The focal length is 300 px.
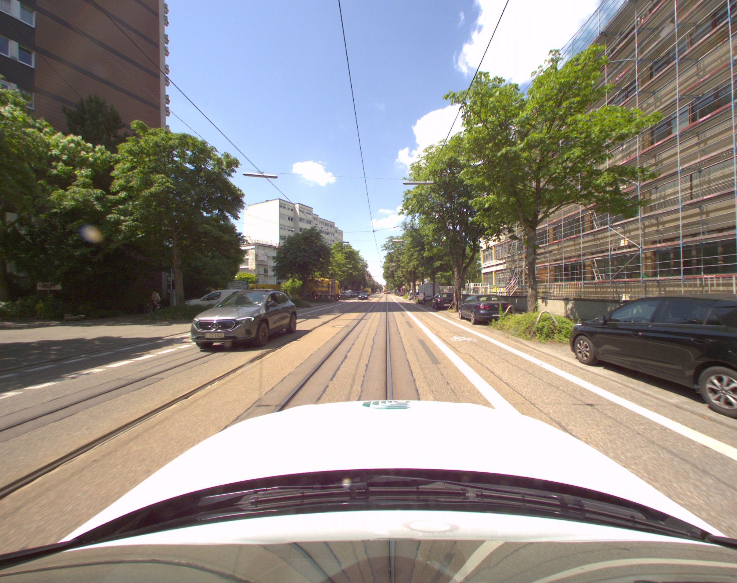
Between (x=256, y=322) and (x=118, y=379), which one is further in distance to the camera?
(x=256, y=322)

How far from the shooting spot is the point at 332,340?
9.24m

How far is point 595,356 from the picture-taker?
574cm

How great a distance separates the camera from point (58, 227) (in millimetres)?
17045

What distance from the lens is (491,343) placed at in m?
8.36

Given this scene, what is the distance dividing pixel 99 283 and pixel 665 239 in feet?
114

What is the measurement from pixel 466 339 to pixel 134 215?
17042 millimetres

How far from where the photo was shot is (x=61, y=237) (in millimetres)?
16644

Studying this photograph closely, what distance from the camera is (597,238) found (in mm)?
24047

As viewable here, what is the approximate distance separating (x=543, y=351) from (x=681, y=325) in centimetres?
354

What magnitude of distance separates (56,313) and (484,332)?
2218 cm

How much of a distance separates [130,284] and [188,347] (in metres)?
15.4

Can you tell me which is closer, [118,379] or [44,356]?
[118,379]

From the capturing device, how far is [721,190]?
1493 cm

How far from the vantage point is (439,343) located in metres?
8.55

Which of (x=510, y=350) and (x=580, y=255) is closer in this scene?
(x=510, y=350)

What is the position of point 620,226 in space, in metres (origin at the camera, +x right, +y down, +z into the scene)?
(18.31, -4.63, 20.52)

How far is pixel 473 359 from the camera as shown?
651 centimetres

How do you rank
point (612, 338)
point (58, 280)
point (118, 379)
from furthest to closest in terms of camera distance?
point (58, 280) > point (118, 379) > point (612, 338)

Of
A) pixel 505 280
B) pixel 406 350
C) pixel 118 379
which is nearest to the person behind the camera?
pixel 118 379

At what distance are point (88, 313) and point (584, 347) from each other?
2367 cm

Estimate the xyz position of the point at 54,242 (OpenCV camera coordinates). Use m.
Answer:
(-15.79, -2.44, 15.74)

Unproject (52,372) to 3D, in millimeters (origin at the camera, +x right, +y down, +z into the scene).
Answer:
(-6565, 1661, 6541)
